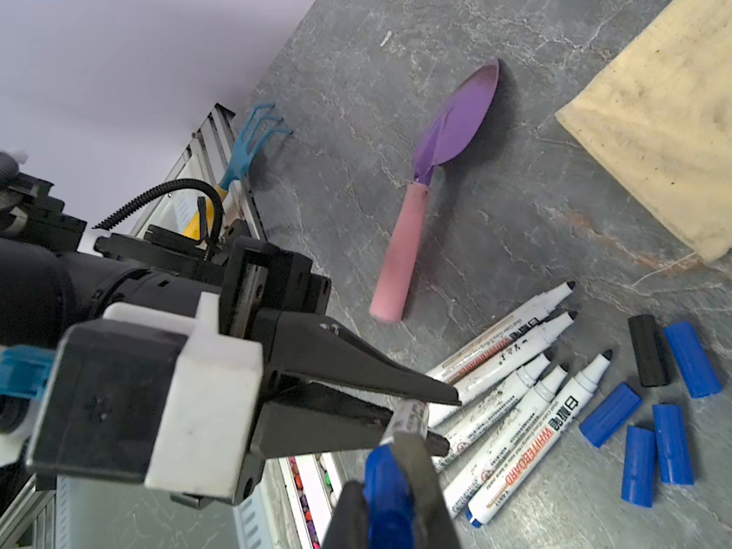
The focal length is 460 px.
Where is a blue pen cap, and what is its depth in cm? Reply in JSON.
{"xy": [621, 404], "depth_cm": 24.0}
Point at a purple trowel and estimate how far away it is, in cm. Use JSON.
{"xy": [457, 122], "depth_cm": 34.1}
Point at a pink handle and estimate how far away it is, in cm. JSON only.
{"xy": [398, 262], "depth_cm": 34.6}
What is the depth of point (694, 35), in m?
0.269
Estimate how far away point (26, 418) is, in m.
0.121
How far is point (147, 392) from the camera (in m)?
0.106
